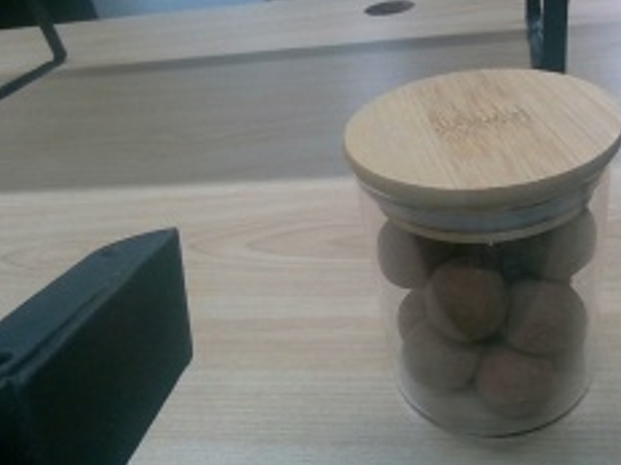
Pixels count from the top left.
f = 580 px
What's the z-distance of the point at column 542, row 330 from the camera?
0.146 meters.
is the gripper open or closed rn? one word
Open
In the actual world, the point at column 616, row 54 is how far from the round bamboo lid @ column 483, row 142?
0.310 meters.
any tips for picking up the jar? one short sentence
Grip the clear body gently and keep it upright, rather than lifting by the lid.
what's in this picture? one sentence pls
A clear jar of brown balls with a round wooden lid stands on a light wood-grain surface, with a dark gripper finger at the left.
